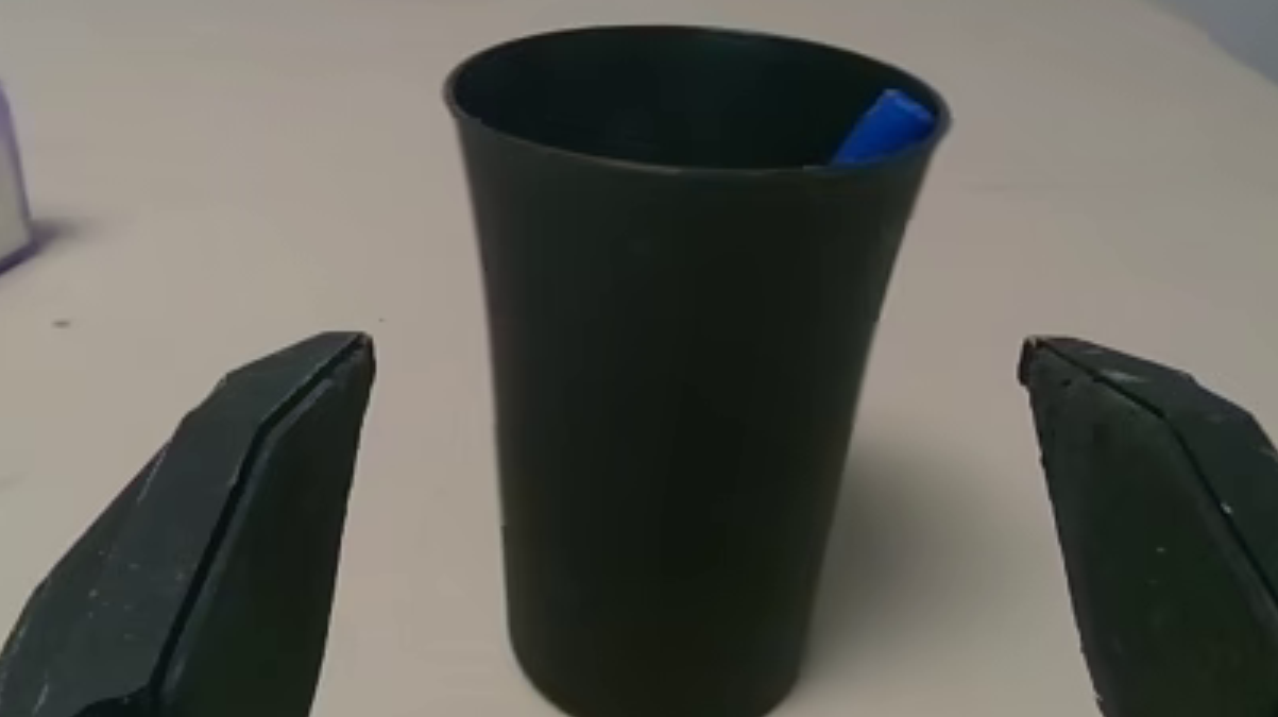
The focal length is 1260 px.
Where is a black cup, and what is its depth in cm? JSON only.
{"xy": [686, 364], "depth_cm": 19.5}
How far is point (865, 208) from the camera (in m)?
0.19
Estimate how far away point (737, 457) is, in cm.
20.5
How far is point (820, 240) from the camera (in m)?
0.19
